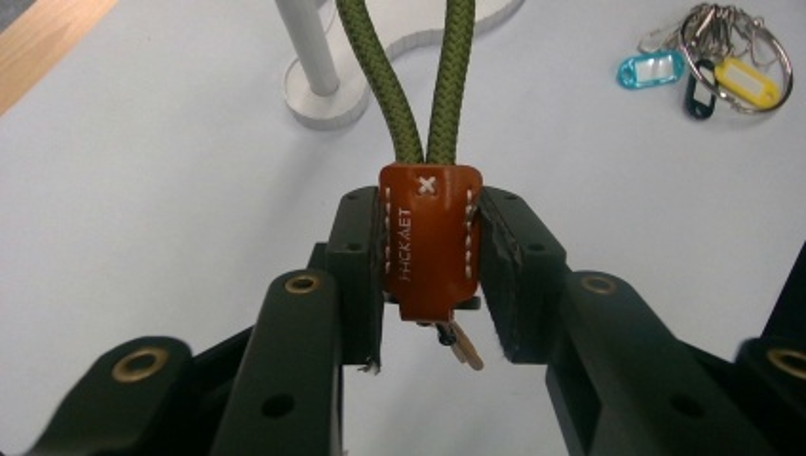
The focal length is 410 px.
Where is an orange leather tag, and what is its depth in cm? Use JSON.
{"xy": [428, 192], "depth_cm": 9.8}
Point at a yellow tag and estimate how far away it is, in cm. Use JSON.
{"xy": [740, 78], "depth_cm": 28.5}
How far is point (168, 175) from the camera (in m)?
0.280
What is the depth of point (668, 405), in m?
0.052
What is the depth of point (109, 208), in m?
0.276
